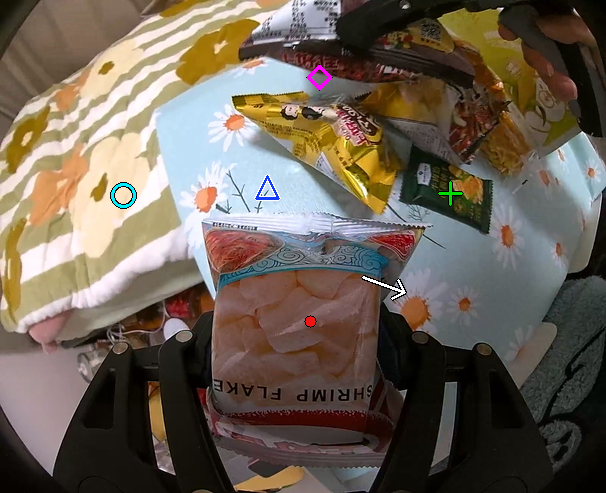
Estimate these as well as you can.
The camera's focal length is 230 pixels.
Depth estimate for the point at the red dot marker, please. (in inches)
2.7 inches
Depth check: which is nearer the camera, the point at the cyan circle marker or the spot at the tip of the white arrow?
The spot at the tip of the white arrow
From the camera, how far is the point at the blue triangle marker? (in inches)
6.7 inches
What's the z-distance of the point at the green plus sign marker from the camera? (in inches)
6.5 inches
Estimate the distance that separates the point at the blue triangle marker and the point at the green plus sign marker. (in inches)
5.8 inches
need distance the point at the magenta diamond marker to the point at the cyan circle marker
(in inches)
15.5 inches
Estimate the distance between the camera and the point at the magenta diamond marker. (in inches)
7.6 inches
